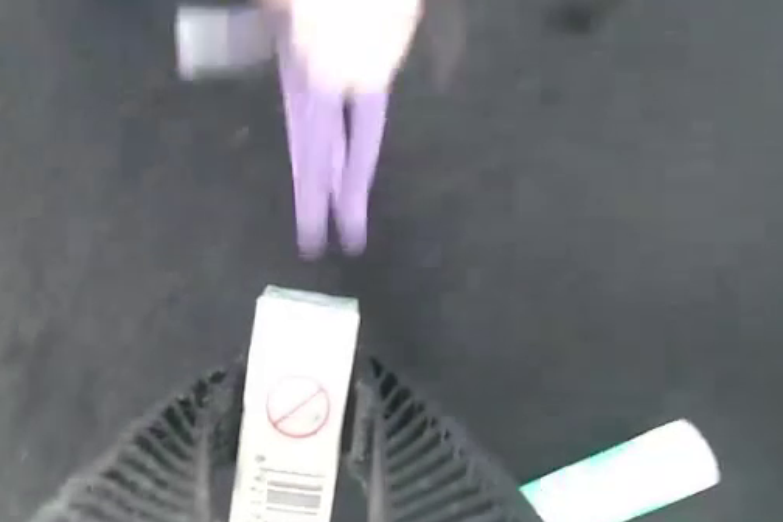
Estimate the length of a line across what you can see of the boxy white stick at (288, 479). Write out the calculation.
Real size ≈ 1.9 cm
Edges: (234, 471), (334, 486)
Apparent size = √((334 − 234)² + (486 − 471)²) = 101 px
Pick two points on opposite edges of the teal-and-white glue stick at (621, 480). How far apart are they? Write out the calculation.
Real size ≈ 2.1 cm
Edges: (608, 449), (637, 516)
Apparent size = √((637 − 608)² + (516 − 449)²) = 73 px
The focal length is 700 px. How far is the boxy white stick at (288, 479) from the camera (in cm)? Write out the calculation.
Depth = focal length × real size / apparent size = 700 × 1.9 / 101 = 13.2 cm
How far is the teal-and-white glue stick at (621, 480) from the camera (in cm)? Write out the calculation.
Depth = focal length × real size / apparent size = 700 × 2.1 / 73 = 20.1 cm
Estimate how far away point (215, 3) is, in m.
0.209
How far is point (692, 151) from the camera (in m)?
0.204
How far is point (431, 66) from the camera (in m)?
0.207
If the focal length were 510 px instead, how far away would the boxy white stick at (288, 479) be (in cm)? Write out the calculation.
Depth = focal length × real size / apparent size = 510 × 1.9 / 101 = 9.6 cm
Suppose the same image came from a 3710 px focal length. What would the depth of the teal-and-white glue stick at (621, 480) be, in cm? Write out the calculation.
Depth = focal length × real size / apparent size = 3710 × 2.1 / 73 = 106.7 cm
